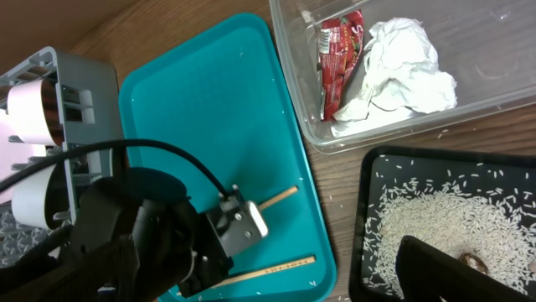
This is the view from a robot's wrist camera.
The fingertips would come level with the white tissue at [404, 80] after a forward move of 0.228 metres.
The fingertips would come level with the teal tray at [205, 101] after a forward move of 0.351 metres.
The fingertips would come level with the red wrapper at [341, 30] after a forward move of 0.291 metres.
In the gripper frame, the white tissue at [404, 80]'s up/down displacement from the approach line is 0.017 metres up.
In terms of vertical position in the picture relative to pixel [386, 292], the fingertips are further up.
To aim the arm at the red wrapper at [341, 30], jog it 0.090 metres right and 0.066 metres up.
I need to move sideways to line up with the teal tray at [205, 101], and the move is 0.097 metres left.
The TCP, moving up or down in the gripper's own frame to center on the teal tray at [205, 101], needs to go 0.037 metres down.
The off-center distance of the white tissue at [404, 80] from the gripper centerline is 0.150 metres right.
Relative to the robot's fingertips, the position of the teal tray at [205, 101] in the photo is higher.
